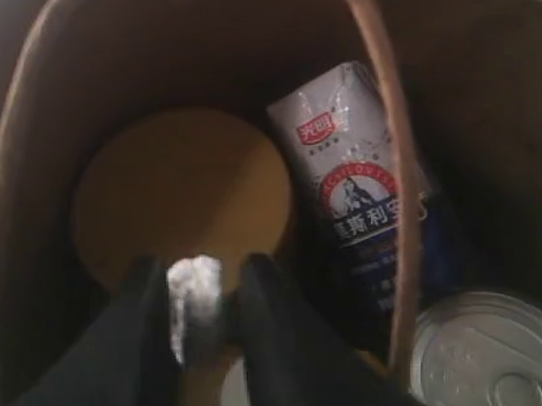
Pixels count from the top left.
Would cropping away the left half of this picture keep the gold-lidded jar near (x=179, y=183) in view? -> no
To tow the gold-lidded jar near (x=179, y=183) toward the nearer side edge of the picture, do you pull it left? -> yes
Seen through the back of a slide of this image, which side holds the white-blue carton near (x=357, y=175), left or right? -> left
